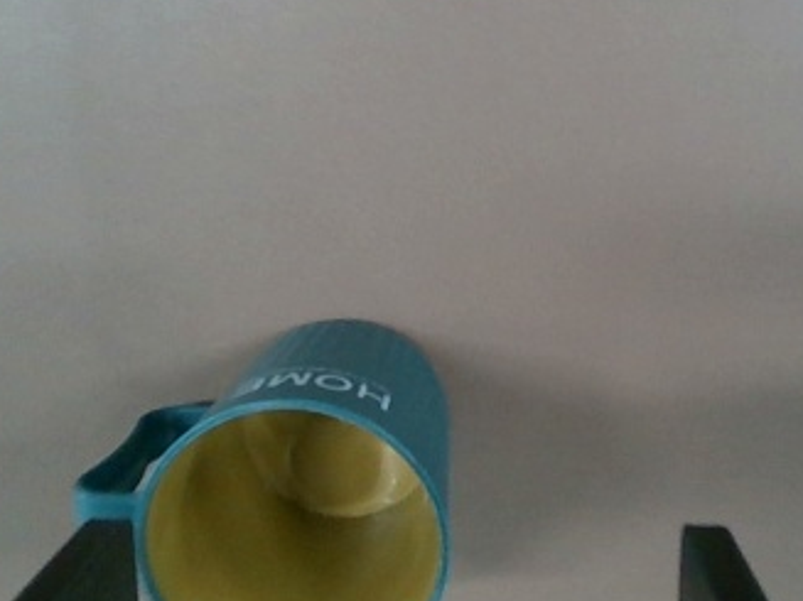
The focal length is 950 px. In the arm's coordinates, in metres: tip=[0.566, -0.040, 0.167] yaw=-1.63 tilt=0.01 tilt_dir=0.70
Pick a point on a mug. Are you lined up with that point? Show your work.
Mug: pixel (295, 531)
Going straight down, the gripper lands at: (449, 318)
Gap right in the image ≈ -0.055 m
Gap up in the image ≈ -0.073 m
Image right, in the arm's axes = (cos(yaw), sin(yaw)) = (cos(-1.63), sin(-1.63)) = (-0.059, -0.998)
Image up, in the arm's axes = (-sin(yaw), cos(yaw)) = (0.998, -0.059)
Move = gap right · image right + gap up · image up = -0.055 · (-0.059, -0.998) + (-0.073) · (0.998, -0.059) = (-0.070, 0.059) m
New position = tip + move = (0.566, -0.040) + (-0.070, 0.059) = (0.496, 0.019) m
Length of the move = √((-0.070)² + 0.059²) = 0.092 m
Lined up (within 0.02 m)? 0.092 ≥ 0.02, so no
